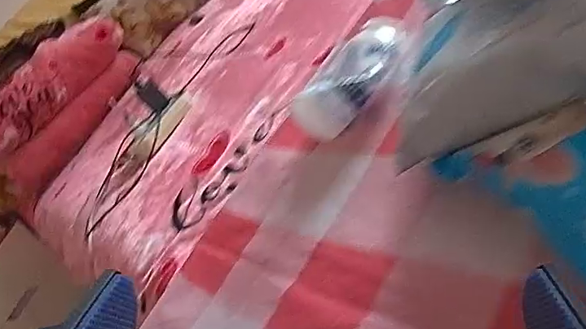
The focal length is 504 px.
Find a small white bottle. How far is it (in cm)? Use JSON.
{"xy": [339, 95], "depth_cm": 30.2}
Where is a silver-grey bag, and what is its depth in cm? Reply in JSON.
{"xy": [543, 53], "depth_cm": 16.5}
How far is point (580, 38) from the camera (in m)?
0.154
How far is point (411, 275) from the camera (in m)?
0.204
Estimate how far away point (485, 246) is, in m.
0.189
